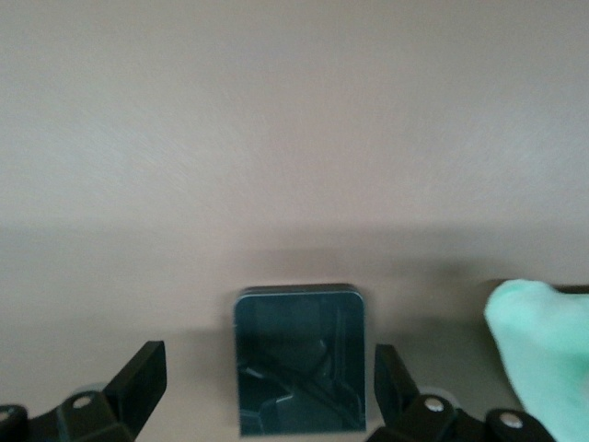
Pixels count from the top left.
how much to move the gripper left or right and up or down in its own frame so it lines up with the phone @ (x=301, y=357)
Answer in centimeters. Right 1.4 cm and down 2.1 cm.
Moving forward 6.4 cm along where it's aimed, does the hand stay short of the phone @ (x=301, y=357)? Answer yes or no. No.
